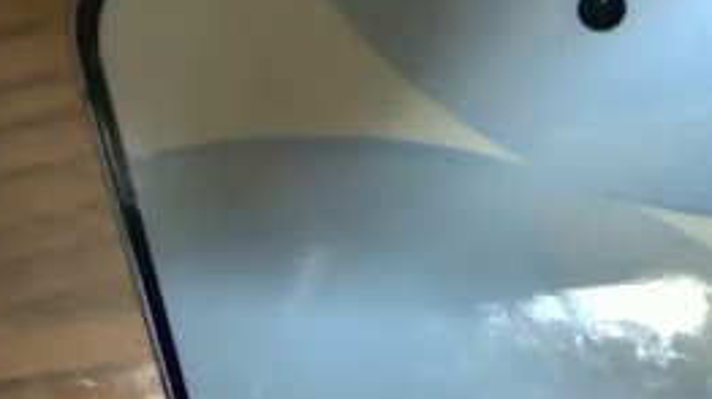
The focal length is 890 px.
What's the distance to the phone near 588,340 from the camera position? about 7.3 cm
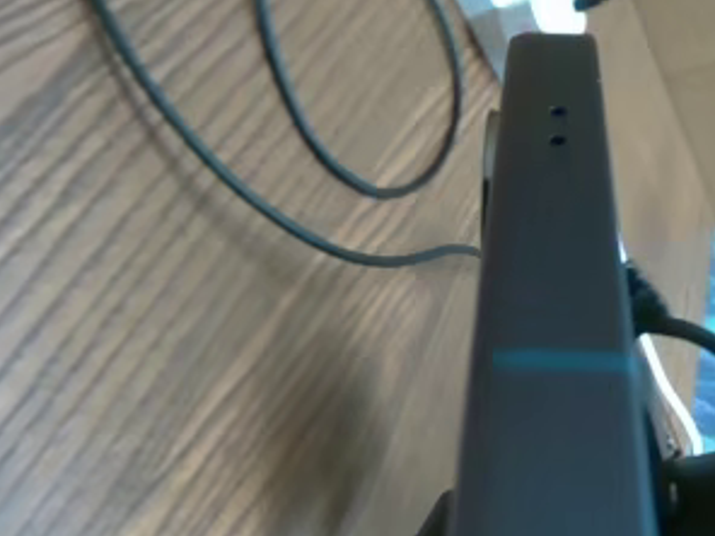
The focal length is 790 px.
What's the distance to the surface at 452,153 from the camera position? about 44.7 cm
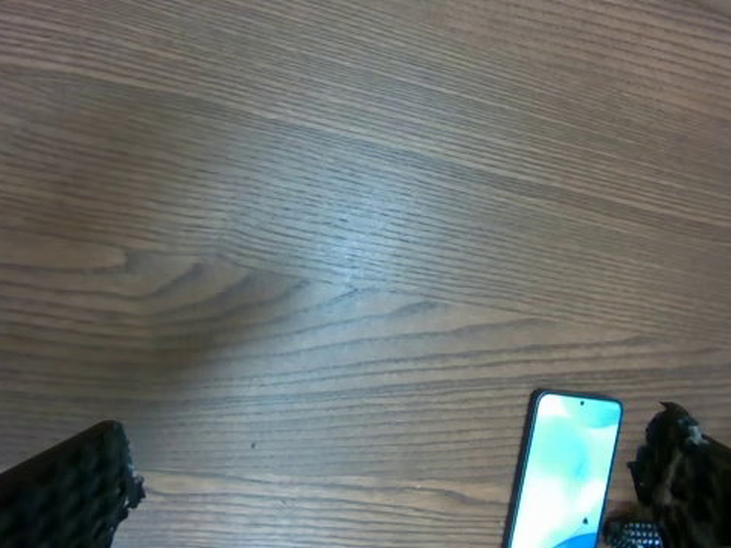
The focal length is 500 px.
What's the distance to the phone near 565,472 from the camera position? about 35.0 cm
